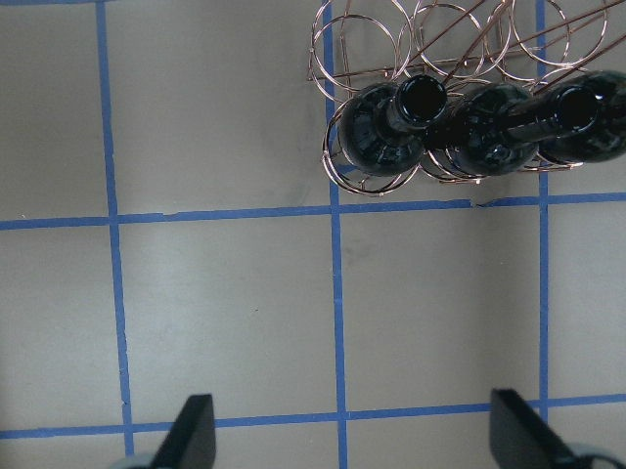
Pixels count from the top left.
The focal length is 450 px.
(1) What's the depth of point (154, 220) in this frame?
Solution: ~49.8 cm
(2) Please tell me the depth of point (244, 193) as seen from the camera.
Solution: ~50.0 cm
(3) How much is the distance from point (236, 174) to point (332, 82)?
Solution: ~14.5 cm
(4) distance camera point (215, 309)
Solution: ~50.7 cm
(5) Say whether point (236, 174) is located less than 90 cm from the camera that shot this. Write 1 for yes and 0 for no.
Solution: 1
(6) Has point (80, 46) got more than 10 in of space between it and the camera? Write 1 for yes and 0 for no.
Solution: 1
